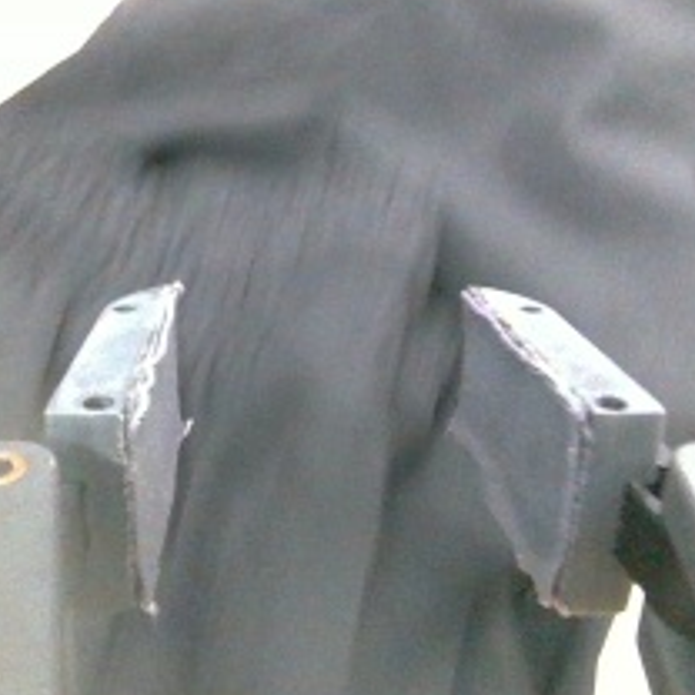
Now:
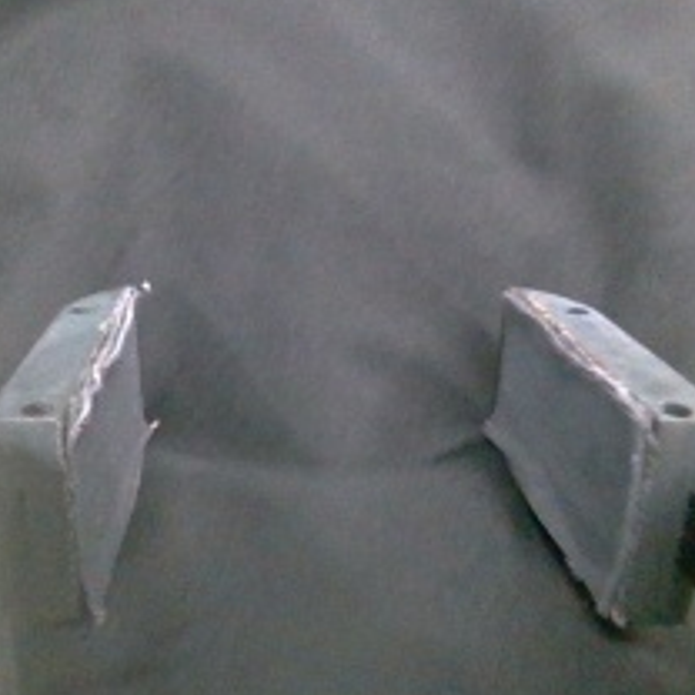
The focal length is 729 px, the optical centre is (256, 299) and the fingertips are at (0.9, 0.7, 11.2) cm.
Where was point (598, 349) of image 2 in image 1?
[544, 344]
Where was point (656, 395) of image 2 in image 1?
[593, 388]
